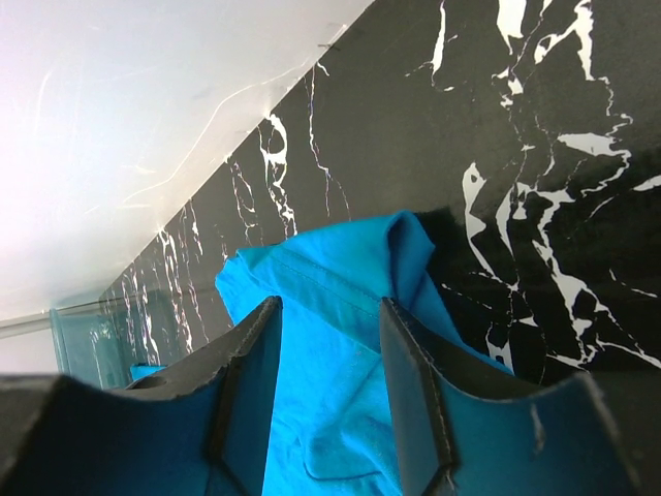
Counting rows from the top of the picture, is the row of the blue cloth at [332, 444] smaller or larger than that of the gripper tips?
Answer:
Larger.
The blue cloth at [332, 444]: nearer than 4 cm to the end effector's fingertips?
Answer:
No.
